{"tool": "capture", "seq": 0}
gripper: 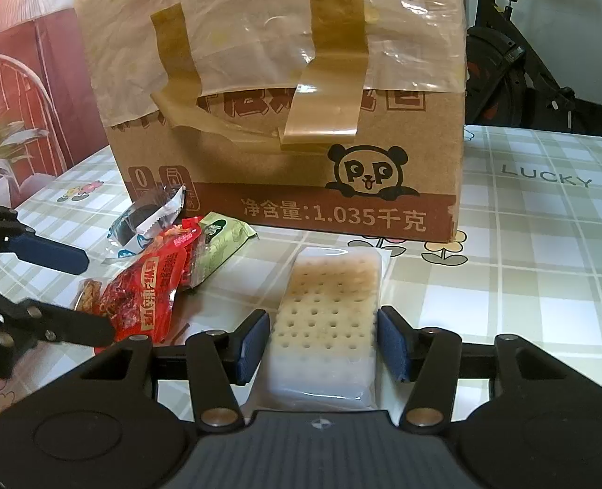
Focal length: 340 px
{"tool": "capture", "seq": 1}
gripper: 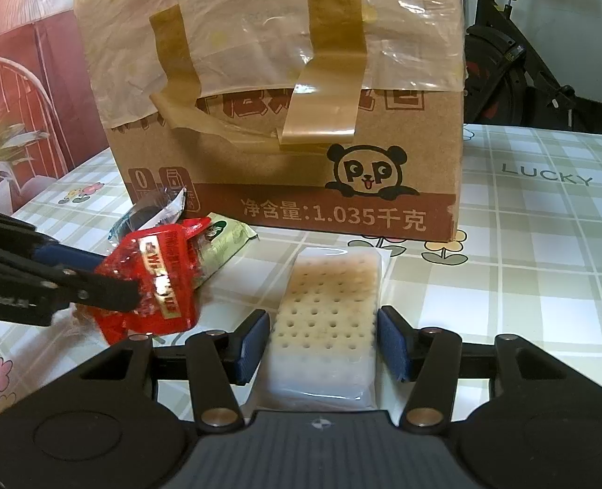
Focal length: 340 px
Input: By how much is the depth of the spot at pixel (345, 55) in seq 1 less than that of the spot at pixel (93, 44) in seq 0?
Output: 0.053 m
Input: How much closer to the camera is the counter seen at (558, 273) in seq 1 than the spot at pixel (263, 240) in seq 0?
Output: 0.083 m
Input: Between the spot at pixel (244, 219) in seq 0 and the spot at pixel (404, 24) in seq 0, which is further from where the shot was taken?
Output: The spot at pixel (244, 219) in seq 0
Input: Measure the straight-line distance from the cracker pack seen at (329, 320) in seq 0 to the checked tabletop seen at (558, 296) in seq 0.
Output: 0.127 m
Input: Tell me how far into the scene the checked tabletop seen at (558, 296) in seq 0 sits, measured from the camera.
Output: 0.149 m
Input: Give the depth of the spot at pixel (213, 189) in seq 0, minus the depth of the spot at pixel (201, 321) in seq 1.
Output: 0.058 m
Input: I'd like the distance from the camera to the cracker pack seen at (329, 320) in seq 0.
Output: 0.136 m
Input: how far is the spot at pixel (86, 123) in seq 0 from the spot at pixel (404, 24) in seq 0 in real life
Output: 0.661 m
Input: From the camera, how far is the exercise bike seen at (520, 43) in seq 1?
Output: 0.835 m
